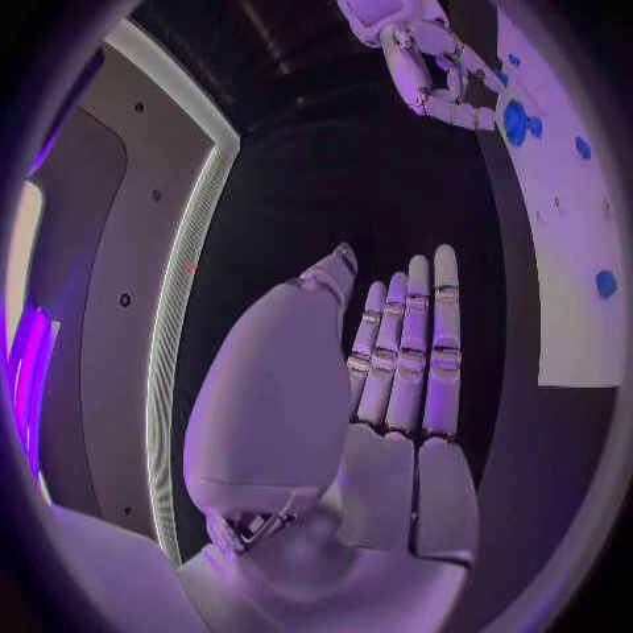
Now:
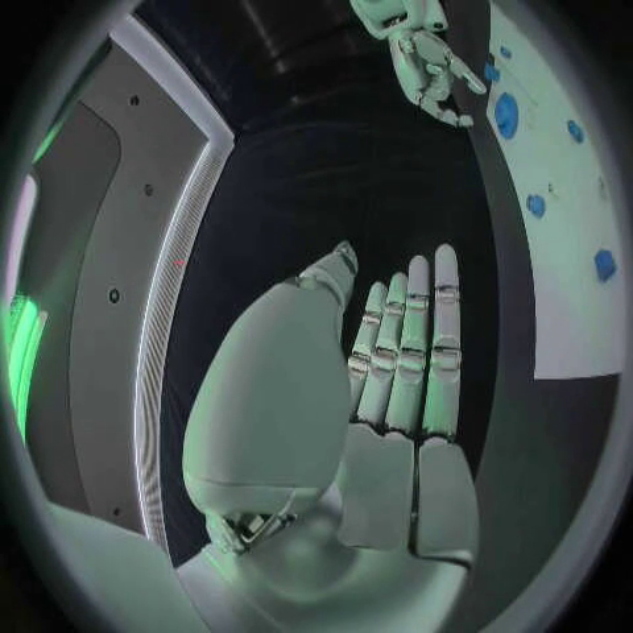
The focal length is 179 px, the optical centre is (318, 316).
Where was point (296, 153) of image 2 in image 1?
[302, 155]
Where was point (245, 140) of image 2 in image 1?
[251, 143]
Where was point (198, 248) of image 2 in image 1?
[207, 251]
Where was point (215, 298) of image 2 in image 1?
[225, 301]
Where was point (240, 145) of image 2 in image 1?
[246, 148]
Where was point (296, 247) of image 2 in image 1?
[305, 249]
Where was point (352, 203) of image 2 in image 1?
[360, 204]
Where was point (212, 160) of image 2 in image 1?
[219, 163]
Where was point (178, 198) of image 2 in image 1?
[186, 202]
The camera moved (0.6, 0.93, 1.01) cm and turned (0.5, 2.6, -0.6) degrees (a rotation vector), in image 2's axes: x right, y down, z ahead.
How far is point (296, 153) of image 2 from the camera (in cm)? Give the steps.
In image 1: (302, 155)
Lens distortion: too large to triangulate
Estimated depth ~ 86.6 cm
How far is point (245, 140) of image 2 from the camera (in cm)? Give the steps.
In image 1: (251, 143)
Lens distortion: too large to triangulate
Estimated depth ~ 115.3 cm
